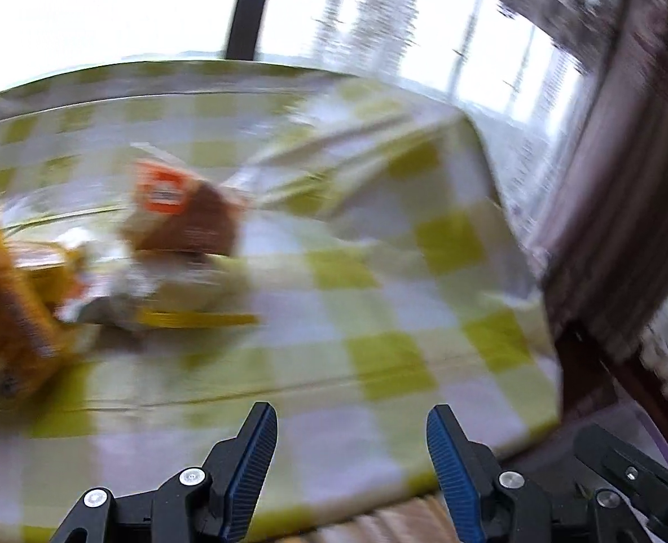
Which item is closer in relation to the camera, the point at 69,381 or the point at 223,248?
the point at 69,381

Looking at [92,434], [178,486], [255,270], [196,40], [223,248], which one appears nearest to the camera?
[178,486]

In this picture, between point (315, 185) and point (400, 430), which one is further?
point (315, 185)

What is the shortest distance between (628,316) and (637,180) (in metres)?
0.603

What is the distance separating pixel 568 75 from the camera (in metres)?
0.708

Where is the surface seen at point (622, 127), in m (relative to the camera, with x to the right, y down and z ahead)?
(0.766, -0.432, 0.649)

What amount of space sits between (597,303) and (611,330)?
0.131 meters

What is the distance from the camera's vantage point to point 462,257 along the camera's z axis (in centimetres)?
31.7

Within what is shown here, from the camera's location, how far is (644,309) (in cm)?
93.3

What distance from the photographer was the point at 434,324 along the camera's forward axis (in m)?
0.275

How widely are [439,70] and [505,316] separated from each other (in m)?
0.638

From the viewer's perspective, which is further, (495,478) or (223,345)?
(223,345)

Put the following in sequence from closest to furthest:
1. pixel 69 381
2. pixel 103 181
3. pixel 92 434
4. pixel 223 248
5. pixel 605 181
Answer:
pixel 92 434, pixel 69 381, pixel 223 248, pixel 103 181, pixel 605 181

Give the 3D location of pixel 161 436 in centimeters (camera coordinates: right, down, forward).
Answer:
(-9.6, 8.6, 15.8)

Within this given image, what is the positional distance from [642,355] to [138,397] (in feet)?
5.570

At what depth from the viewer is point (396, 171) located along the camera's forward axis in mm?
353

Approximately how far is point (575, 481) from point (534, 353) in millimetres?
222

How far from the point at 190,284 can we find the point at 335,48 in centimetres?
63.9

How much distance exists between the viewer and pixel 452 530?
5.41 inches

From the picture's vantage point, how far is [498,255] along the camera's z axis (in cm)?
30.6

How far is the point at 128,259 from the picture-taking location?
0.193 m

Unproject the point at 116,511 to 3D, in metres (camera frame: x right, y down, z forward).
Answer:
(-0.054, 0.054, 0.056)

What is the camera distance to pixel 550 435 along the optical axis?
0.703 ft
